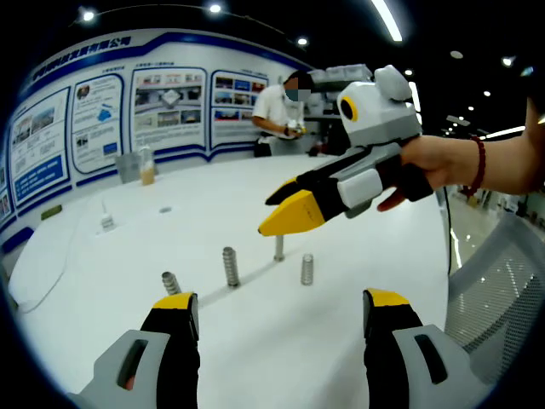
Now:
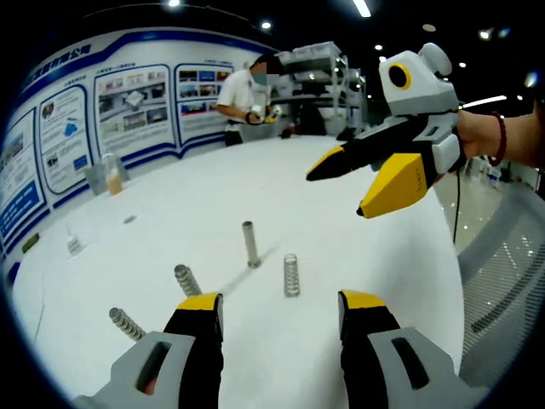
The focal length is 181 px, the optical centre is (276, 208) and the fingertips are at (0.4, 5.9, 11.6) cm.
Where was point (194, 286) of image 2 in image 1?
[234, 269]
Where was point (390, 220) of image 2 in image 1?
[394, 233]
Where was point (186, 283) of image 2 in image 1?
[229, 264]
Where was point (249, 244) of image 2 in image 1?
[278, 242]
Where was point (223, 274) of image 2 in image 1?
[253, 264]
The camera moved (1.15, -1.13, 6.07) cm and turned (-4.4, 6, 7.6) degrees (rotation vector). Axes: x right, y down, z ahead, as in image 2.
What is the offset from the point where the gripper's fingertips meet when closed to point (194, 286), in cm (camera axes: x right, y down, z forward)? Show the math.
In image 1: (234, 269)
Lens distortion: too large to triangulate
Estimated depth ~ 13.9 cm
Right of the camera ~ -7.4 cm
Down from the camera ~ 7.0 cm
Offset = (right, down, depth) - fingertips = (-7.4, 7.0, 13.9) - (0.4, 5.9, 11.6) = (-7.8, 1.1, 2.3) cm
Between the fingers? no
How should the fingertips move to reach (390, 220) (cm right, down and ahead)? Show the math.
In image 1: (394, 233)
Lens distortion: too large to triangulate
Estimated depth ~ 27.3 cm
Right of the camera ~ 20.0 cm
Down from the camera ~ 2.0 cm
Offset = (right, down, depth) - fingertips = (20.0, 2.0, 27.3) - (0.4, 5.9, 11.6) = (19.6, -3.9, 15.7) cm
Between the fingers? no
